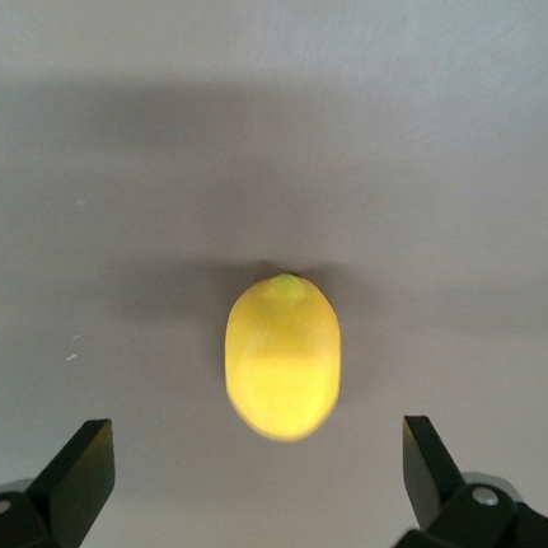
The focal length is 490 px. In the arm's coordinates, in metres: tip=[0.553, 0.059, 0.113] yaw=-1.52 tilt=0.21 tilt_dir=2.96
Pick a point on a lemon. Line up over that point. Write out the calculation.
Lemon: at (282, 333)
Where the gripper would land: (272, 333)
Gap right in the picture ≈ 0.005 m
Gap up in the picture ≈ 0.000 m
Picture right, in the arm's axes = (cos(yaw), sin(yaw)) = (cos(-1.52), sin(-1.52)) = (0.051, -0.999)
Picture up, in the arm's axes = (-sin(yaw), cos(yaw)) = (0.999, 0.051)
Move = gap right × picture right + gap up × picture up = 0.005 × (0.051, -0.999) + 0.000 × (0.999, 0.051) = (0.000, -0.005) m
New position = tip + move = (0.553, 0.059) + (0.000, -0.005) = (0.553, 0.054) m
Length of the move = √(0.000² + (-0.005)²) = 0.005 m
Lined up to begin with (within 0.02 m)? 0.005 < 0.02, so yes
